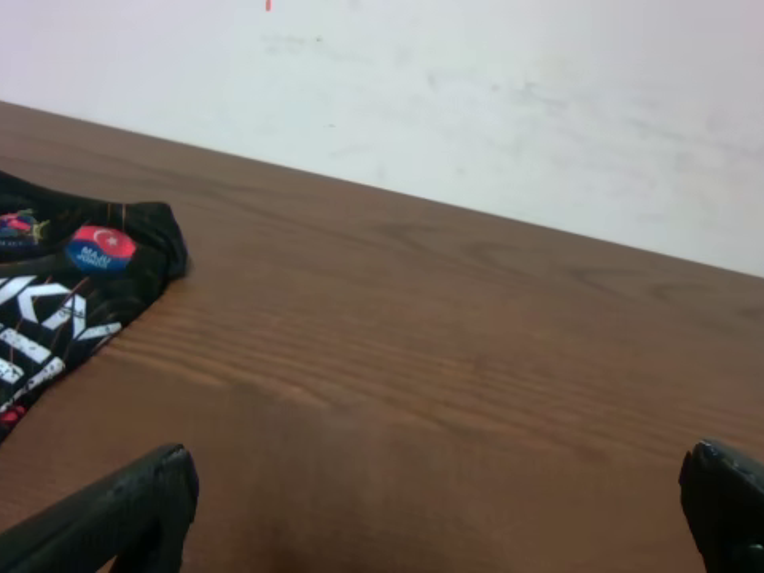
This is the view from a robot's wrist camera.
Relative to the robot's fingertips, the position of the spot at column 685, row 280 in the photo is higher.
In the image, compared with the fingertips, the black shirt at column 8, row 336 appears higher.
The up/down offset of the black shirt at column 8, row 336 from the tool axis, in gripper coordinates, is 7 centimetres down.
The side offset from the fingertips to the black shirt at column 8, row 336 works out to 23 centimetres to the left.
